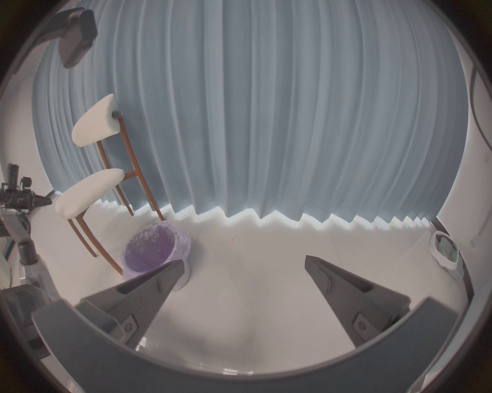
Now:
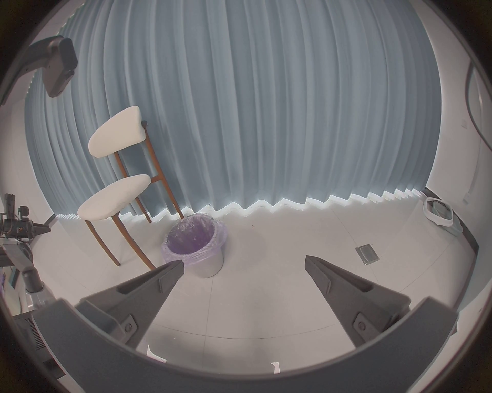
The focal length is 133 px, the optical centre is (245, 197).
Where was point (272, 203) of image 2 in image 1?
[261, 216]
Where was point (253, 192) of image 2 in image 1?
[239, 200]
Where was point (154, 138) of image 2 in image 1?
[137, 129]
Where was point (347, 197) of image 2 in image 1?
[350, 219]
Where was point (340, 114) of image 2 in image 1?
[358, 120]
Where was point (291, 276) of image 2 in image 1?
[259, 312]
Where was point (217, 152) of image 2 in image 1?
[200, 150]
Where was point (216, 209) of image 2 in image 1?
[197, 213]
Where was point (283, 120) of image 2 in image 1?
[283, 118]
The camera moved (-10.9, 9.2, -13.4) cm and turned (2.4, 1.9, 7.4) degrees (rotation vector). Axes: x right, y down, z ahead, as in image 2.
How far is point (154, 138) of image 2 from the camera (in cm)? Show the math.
Same point in image 1: (137, 129)
Lens distortion: too large to triangulate
Estimated depth ≈ 71.1 cm
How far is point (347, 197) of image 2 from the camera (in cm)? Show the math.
Same point in image 1: (350, 219)
Lens distortion: too large to triangulate
Estimated depth ≈ 93.1 cm
